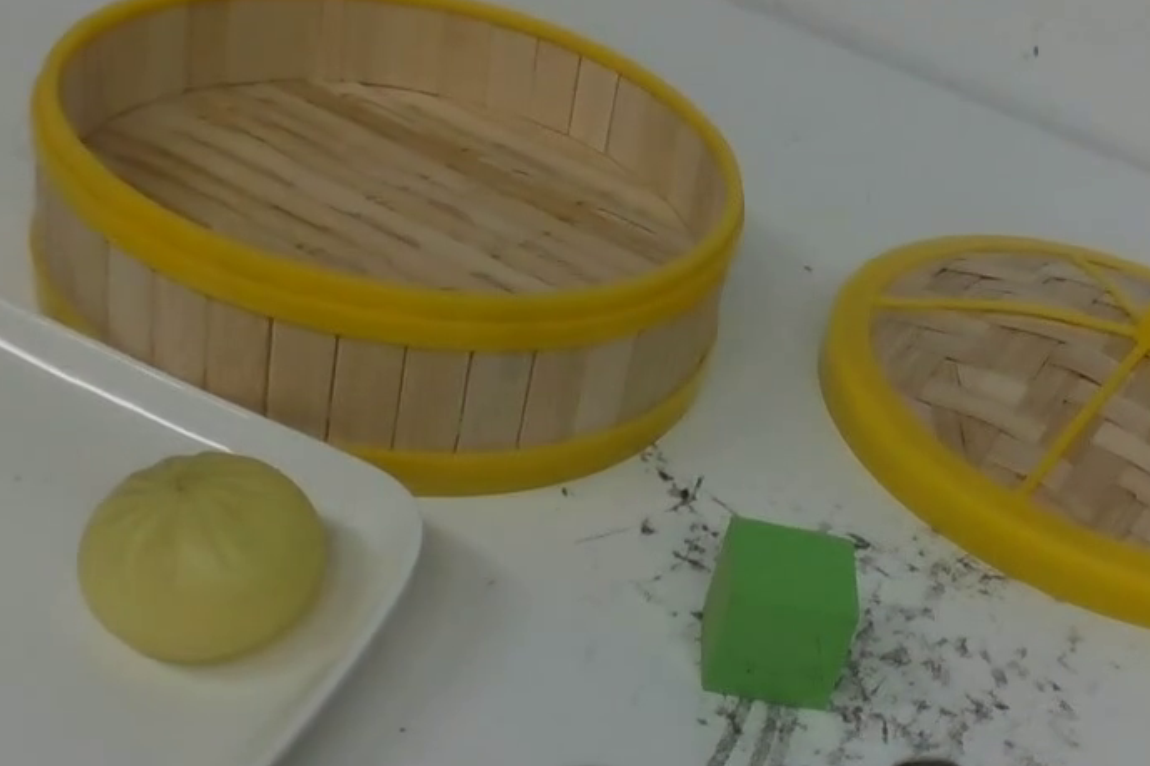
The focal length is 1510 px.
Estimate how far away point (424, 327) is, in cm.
40.7
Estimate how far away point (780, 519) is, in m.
0.47
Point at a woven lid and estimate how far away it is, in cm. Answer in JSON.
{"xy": [1135, 448], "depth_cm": 49.4}
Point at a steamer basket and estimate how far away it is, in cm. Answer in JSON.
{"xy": [393, 206], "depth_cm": 51.8}
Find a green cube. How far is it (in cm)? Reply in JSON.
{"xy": [778, 614], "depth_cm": 38.9}
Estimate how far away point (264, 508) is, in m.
0.36
